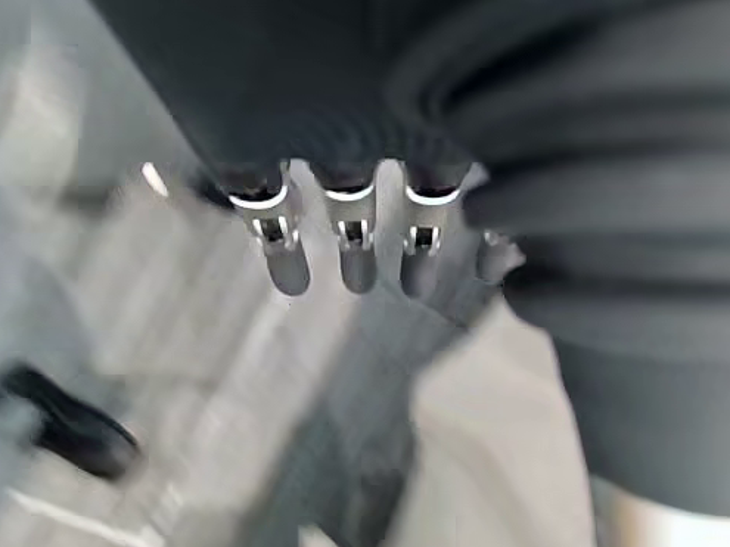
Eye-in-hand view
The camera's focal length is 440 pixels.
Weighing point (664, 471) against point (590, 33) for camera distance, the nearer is point (590, 33).
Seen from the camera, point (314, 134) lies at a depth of 3.4 inches.
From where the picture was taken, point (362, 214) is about 6.3 inches away.
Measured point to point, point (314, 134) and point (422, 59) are 1.1 inches apart.
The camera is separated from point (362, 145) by 3.4 inches.
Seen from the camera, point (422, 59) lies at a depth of 2.5 inches.
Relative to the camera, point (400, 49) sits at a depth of 2.5 inches.
